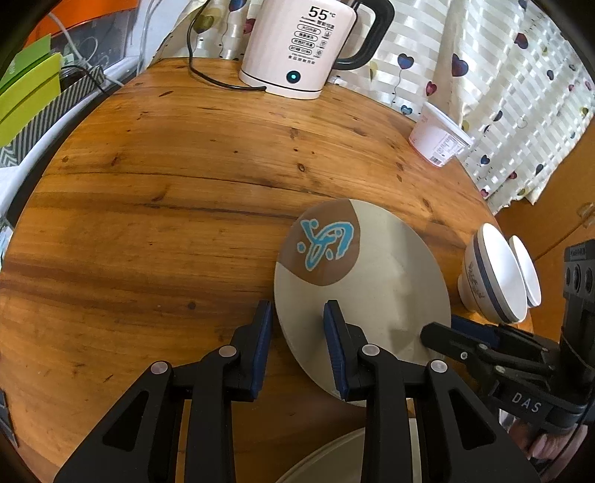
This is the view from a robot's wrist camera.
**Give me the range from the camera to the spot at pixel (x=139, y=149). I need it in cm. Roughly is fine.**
Looks like 16 centimetres.

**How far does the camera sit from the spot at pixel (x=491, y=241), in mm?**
The depth is 167 millimetres.

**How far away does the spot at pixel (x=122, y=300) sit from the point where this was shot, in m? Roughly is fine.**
Around 0.10 metres.

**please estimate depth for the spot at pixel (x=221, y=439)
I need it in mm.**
I'd say 40 millimetres.

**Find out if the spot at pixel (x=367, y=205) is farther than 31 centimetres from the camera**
nope

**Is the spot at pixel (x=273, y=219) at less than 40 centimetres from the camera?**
yep

